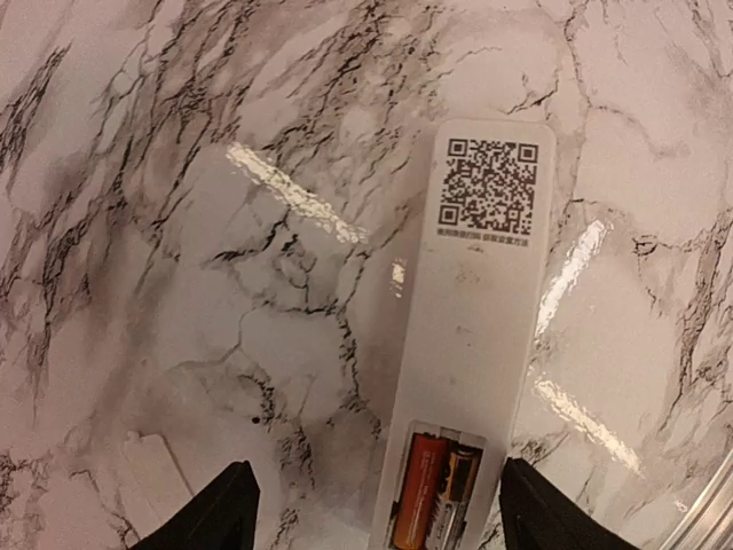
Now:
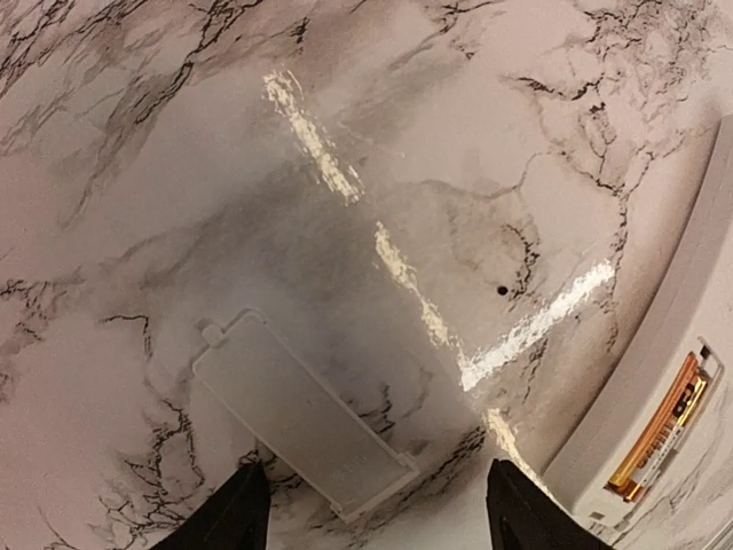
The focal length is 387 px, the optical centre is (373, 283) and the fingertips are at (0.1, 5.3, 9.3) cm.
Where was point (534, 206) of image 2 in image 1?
[256, 354]
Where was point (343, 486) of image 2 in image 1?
out of view
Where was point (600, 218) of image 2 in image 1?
[320, 339]
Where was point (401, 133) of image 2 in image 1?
[157, 336]
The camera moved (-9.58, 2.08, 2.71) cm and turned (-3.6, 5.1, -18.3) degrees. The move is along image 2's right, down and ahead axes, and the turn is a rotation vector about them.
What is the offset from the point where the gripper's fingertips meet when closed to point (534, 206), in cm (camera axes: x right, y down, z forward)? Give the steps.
Match in image 1: (256, 354)
Lens distortion: small
With the camera's turn undone = (256, 354) rotated by (3.6, -5.1, 18.3) degrees = (206, 285)
Shift in x = 206 - 534 = -328 px
Pixels from centre = 206 - 373 = -167 px
Depth = (focal length * move right - pixels from centre * move ahead) / shift = (387 * (-9.58) - (-167) * 2.71) / (-328) = (-3707.46 - (-452.57)) / (-328) = -3254.89 / (-328) = 9.9 cm
Right of the camera ~ 4.4 cm
Down from the camera ~ -2.1 cm
Offset = (right, down, depth) - fingertips = (4.4, -2.1, 9.9) - (0.1, 5.3, 9.3) = (4.3, -7.4, 0.6) cm
Would the fingertips close on that exact spot? no
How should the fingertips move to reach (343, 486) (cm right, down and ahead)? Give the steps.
Match in image 1: out of view, so can't triangulate
Depth ~ 9.8 cm
Right of the camera ~ -0.8 cm
Down from the camera ~ 5.7 cm
Offset = (right, down, depth) - fingertips = (-0.8, 5.7, 9.8) - (0.1, 5.3, 9.3) = (-0.9, 0.4, 0.5) cm
Would the fingertips close on that exact spot? yes
